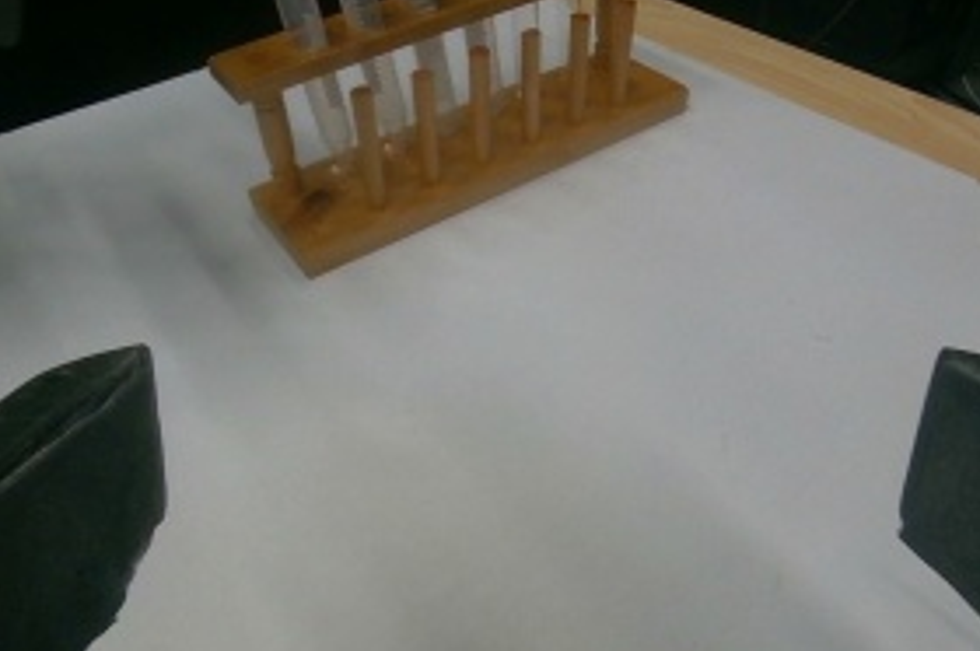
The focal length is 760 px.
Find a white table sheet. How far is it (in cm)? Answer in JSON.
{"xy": [540, 439], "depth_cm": 27.9}
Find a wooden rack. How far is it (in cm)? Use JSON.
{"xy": [523, 131], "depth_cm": 38.9}
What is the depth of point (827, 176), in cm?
38.1
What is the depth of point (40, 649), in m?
0.065
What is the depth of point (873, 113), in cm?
45.7
